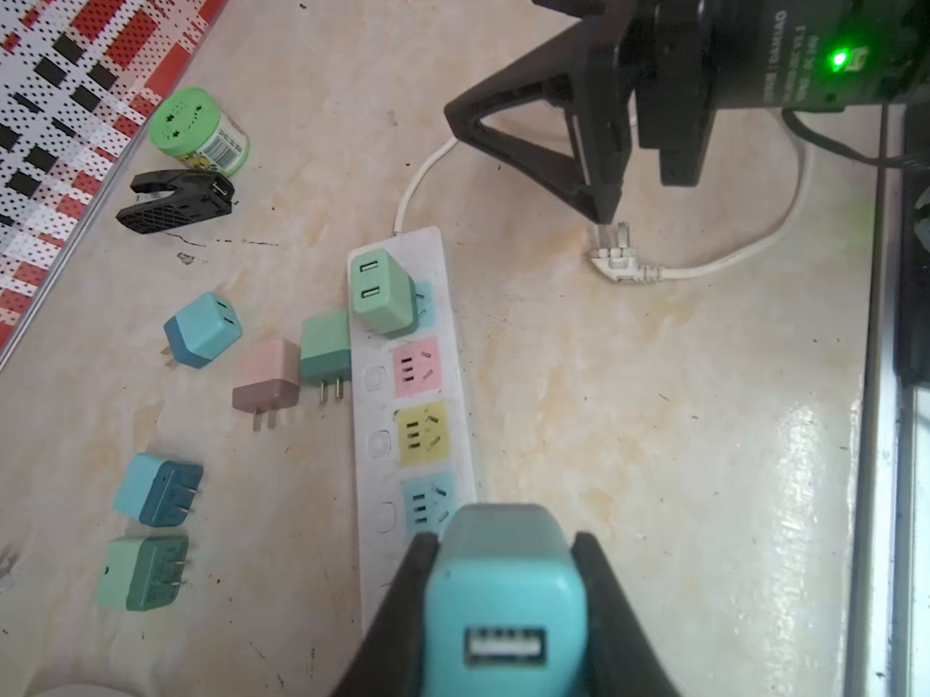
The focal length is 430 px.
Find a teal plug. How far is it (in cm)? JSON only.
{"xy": [506, 606], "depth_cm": 6.6}
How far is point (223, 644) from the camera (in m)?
0.292
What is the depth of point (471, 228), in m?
0.359
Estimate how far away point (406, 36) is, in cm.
45.4
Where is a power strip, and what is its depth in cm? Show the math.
Position in the image: (375, 400)
Opposite edges: (354, 431), (468, 426)
Apparent size = sqrt((468 - 354)^2 + (431 - 426)^2) = 114 px
Actual size: about 7.9 cm
Depth = focal length * actual size / apparent size = 430 * 7.9 / 114 = 29.8 cm
